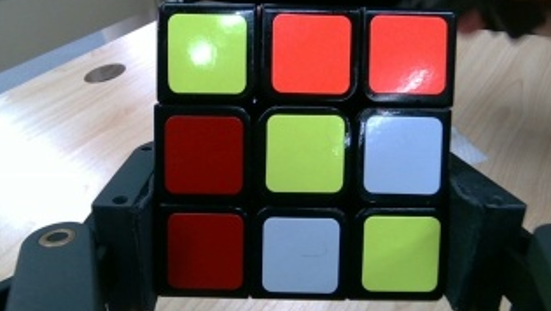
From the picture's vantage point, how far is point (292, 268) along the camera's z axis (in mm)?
80

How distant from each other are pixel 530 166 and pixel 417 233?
21.4 centimetres

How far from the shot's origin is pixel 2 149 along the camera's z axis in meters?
0.32

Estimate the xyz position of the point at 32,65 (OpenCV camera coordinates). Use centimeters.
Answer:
(-95.7, -35.6, 142.6)

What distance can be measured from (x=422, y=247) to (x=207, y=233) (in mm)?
45

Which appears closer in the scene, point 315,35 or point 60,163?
point 315,35

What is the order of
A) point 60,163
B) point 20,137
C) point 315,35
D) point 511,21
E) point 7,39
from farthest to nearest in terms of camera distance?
point 7,39, point 20,137, point 60,163, point 511,21, point 315,35

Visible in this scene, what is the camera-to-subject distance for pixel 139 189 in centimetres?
7.7

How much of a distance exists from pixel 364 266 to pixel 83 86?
416 millimetres

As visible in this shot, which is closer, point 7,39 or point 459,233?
point 459,233

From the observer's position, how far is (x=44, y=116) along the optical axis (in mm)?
365

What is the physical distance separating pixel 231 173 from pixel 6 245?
0.759 ft

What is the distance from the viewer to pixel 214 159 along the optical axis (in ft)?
0.26

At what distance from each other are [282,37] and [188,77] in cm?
2.1

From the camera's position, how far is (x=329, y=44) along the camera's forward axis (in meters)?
0.08

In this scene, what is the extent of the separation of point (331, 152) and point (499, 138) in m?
0.24

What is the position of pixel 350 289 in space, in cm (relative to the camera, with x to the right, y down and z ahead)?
(1.6, 2.8, 8.1)

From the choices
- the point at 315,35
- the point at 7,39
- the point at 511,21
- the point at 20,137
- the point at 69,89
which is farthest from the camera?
the point at 7,39

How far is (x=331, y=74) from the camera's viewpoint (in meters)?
0.08

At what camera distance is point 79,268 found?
0.06 meters

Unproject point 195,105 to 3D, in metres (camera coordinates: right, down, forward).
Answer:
(-0.017, -0.010, 0.078)

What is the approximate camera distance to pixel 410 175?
3.19 inches

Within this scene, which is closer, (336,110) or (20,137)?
(336,110)
